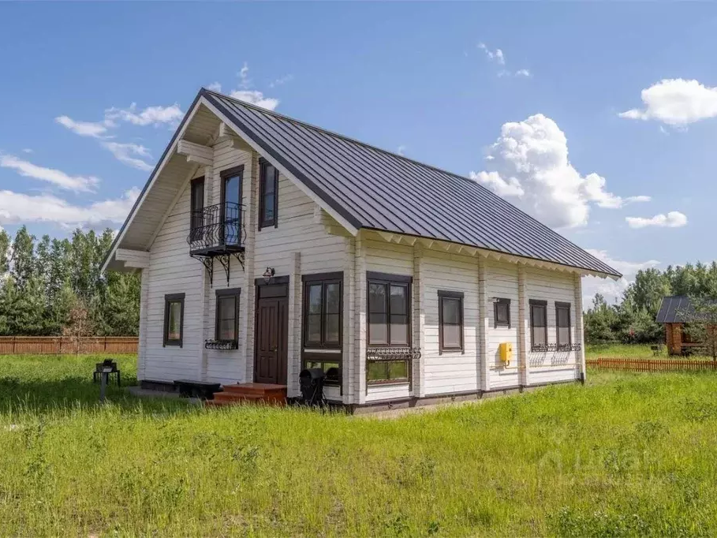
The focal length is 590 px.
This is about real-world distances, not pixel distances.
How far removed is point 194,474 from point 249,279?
823 cm

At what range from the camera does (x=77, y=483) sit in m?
6.57

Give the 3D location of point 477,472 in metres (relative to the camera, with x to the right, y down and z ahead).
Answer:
(1.44, 2.46, 7.14)

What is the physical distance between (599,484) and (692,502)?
1024 mm

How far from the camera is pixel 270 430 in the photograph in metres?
9.43

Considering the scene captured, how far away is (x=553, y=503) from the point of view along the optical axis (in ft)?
19.8

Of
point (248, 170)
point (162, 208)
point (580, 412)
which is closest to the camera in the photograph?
point (580, 412)

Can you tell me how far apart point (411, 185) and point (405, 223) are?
4.49 m

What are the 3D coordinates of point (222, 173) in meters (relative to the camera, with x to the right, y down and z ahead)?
(-3.80, -2.67, 16.28)

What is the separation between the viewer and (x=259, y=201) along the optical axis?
1506cm

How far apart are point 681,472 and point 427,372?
270 inches

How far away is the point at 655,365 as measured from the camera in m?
24.3

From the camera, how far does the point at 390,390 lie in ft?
42.0

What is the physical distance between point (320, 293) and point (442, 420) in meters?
3.93

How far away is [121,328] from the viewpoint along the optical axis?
4678 cm

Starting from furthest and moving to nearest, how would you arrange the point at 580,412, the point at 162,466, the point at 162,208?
the point at 162,208, the point at 580,412, the point at 162,466

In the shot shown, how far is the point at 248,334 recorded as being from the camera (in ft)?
47.8

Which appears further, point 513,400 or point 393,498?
point 513,400

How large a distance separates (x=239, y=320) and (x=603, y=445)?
921 cm

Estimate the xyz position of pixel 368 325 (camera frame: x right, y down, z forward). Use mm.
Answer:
(217, 1202, 12520)

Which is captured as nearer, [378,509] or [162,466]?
[378,509]

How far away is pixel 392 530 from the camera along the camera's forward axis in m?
5.11
